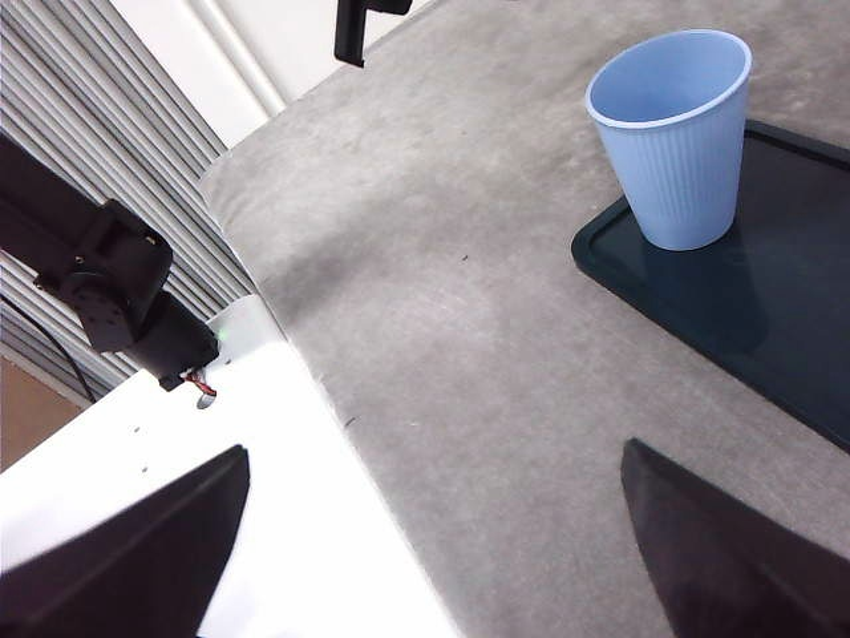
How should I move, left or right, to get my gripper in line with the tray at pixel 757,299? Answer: right
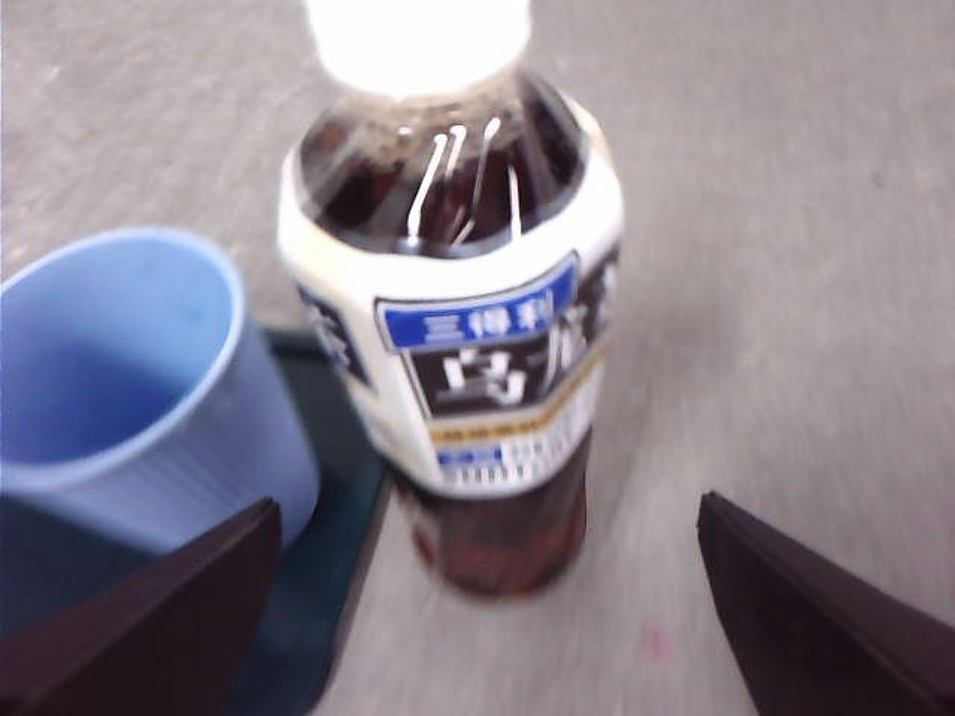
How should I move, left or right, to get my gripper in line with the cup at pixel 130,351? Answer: left
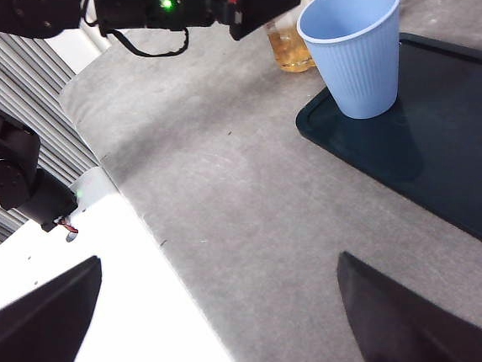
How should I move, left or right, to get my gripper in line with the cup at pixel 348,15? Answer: right
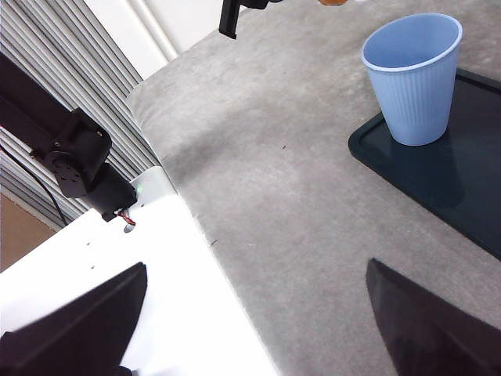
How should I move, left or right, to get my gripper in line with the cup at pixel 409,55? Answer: right
